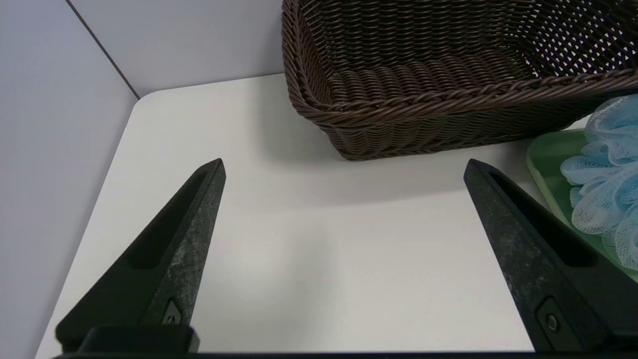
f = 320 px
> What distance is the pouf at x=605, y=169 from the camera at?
212 mm.
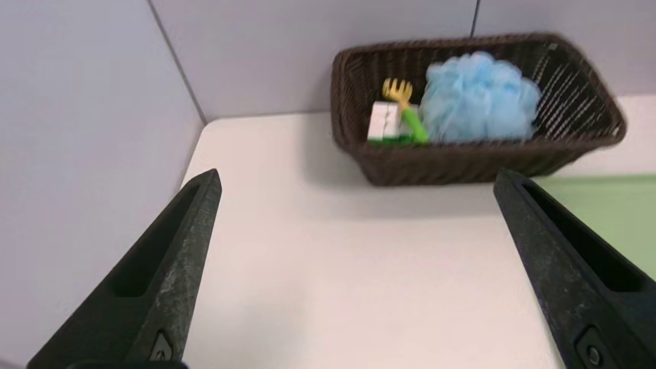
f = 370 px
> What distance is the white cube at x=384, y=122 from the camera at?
485 mm.
